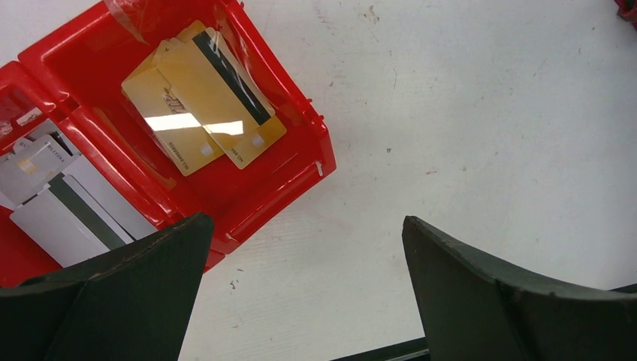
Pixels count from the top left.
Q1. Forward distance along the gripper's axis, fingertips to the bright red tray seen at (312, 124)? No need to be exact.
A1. Around 4 in

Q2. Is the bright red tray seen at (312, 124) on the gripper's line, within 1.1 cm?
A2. Nope

